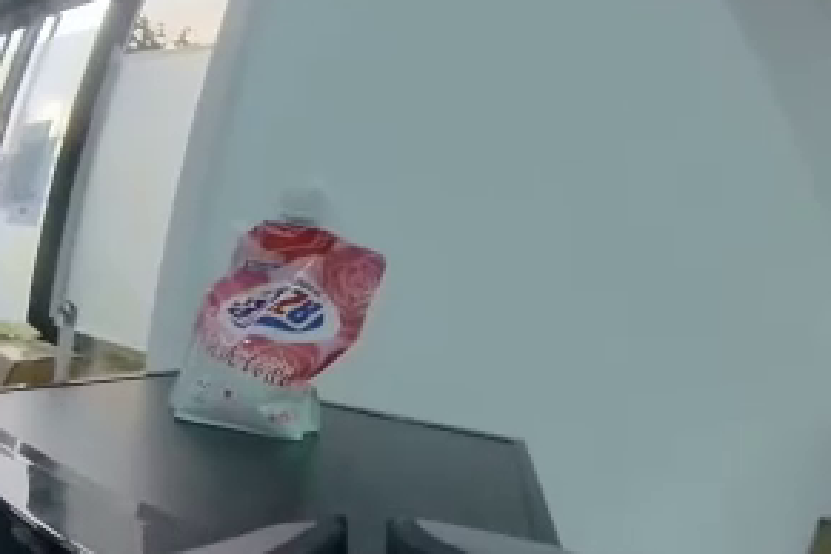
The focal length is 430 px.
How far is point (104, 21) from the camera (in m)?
1.75
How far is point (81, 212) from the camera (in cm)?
173.8
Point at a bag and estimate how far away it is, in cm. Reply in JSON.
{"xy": [289, 306], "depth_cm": 50.9}
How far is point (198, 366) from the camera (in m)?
0.48
